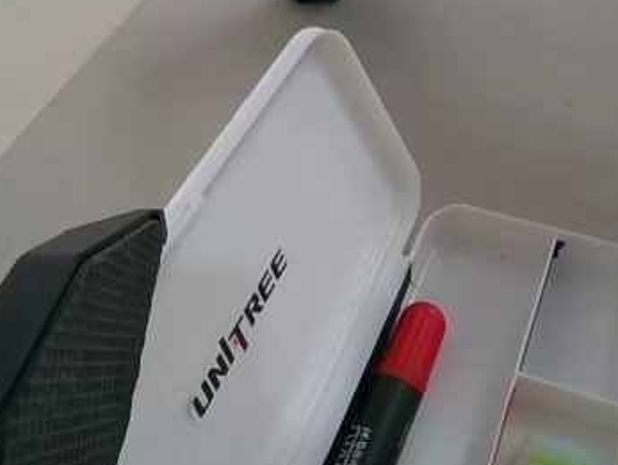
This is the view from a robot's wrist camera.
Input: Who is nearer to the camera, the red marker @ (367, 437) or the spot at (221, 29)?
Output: red marker @ (367, 437)
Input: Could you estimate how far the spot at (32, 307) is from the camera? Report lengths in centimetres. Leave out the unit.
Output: 7.0
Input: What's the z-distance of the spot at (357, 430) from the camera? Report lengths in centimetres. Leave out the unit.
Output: 22.4
